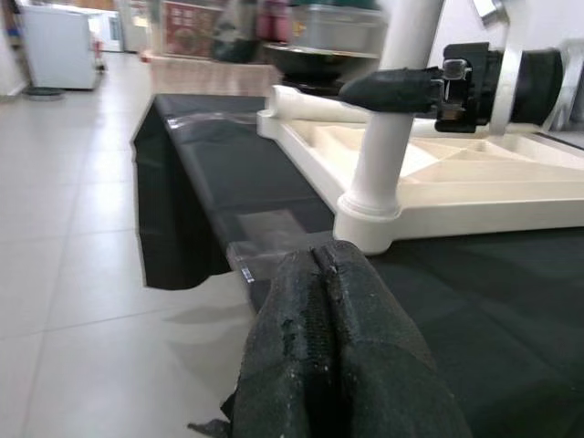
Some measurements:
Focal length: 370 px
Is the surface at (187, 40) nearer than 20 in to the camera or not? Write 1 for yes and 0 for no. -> 0
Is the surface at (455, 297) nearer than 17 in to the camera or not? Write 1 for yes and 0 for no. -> 1
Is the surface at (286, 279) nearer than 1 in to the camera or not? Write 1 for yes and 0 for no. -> 0
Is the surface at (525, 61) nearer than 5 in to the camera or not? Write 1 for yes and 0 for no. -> 0
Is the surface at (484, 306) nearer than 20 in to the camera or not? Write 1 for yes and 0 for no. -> 1
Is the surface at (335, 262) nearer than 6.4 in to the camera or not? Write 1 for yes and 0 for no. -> 1
